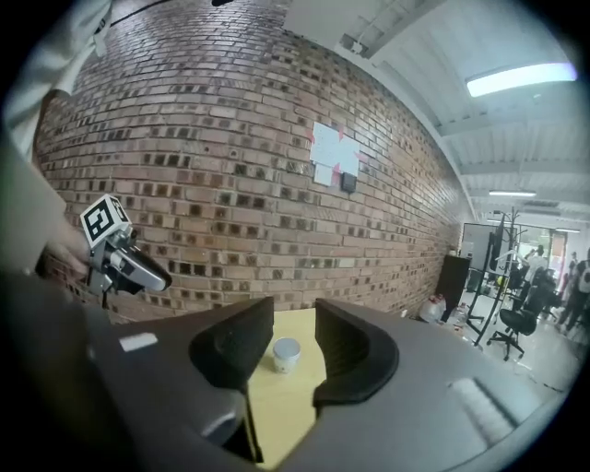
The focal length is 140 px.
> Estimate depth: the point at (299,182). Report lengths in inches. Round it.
24 in.
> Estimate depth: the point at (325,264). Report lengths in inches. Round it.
28 in.
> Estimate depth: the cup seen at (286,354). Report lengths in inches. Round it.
12 in.
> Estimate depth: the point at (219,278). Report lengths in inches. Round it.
21 in.
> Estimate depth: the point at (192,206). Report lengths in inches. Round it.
18 in.
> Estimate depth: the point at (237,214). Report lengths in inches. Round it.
21 in.
